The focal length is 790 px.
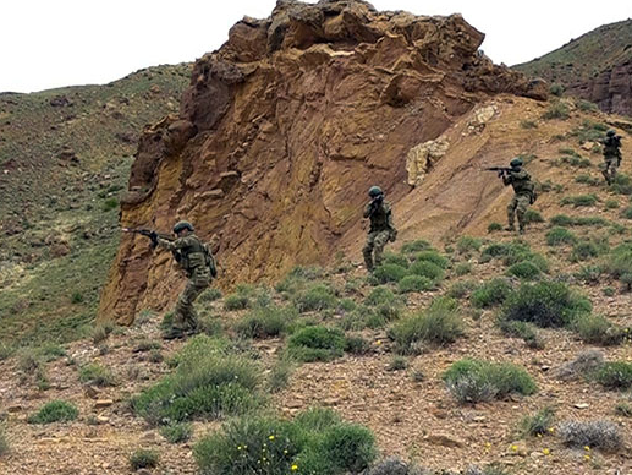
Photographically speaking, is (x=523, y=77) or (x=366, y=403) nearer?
(x=366, y=403)

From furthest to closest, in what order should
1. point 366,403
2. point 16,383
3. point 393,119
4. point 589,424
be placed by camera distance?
point 393,119
point 16,383
point 366,403
point 589,424

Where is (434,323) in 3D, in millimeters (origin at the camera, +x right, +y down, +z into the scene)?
(1538, 1136, 10550)

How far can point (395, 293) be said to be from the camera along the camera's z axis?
44.1ft

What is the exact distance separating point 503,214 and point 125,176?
35.9m

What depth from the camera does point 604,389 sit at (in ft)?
27.5

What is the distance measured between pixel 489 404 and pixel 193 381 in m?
3.08

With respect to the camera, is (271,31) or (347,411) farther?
(271,31)

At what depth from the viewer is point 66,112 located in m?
60.0

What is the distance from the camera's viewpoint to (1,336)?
28.4 m

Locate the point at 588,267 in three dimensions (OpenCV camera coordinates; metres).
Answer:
(4.57, 0.52, 13.94)

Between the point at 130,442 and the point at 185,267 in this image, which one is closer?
the point at 130,442

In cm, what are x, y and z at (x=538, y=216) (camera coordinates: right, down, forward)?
(487, -46, 1811)

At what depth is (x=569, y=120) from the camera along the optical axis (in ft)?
77.5

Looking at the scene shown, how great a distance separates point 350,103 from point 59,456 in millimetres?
17190

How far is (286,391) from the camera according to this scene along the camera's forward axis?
28.7ft

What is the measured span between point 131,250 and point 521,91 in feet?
44.2

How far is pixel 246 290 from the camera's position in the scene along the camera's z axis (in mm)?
15794

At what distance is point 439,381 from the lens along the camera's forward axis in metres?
8.84

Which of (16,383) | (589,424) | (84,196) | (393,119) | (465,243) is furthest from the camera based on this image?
(84,196)

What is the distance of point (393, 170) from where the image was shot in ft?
73.0

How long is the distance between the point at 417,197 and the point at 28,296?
20357mm

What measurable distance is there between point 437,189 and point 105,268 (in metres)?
19.8
